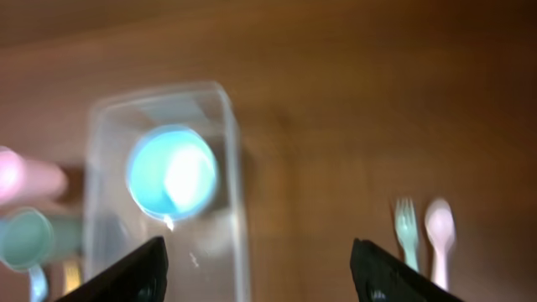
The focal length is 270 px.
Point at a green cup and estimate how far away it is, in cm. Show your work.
Location: (39, 238)
Endpoints: (41, 213), (41, 263)
Size in pixels = 263 − 213 = 50 px
Real size ≈ 6.3 cm
Distance = focal length × real size ÷ size in pixels = 270 × 6.3 ÷ 50 = 34.0 cm
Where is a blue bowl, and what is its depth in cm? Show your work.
Location: (172, 167)
Endpoints: (172, 126), (172, 220)
Size in pixels = 220 − 126 = 94 px
Real size ≈ 12.5 cm
Distance = focal length × real size ÷ size in pixels = 270 × 12.5 ÷ 94 = 35.9 cm
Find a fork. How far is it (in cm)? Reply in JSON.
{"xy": [405, 215], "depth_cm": 36.0}
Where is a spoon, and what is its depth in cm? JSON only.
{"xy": [439, 217], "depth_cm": 34.8}
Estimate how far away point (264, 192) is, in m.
0.40
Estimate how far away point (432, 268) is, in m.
0.34
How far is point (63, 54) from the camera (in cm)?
49.8
